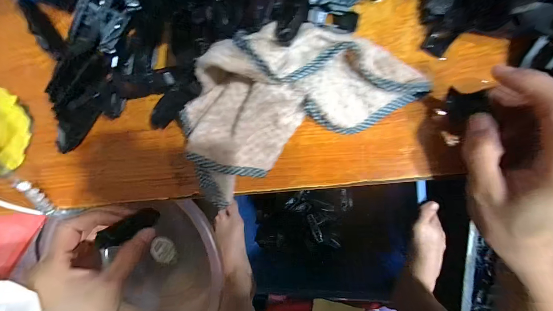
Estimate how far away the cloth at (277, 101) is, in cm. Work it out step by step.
Edges: (206, 198), (426, 76)
Real size ~ 20.0 cm
Size in pixels = sqrt((426 - 206)**2 + (198 - 76)**2) = 252 px
Focal length ~ 240 px
Depth = focal length * real size / size in pixels = 240 * 20.0 / 252 = 19.0 cm
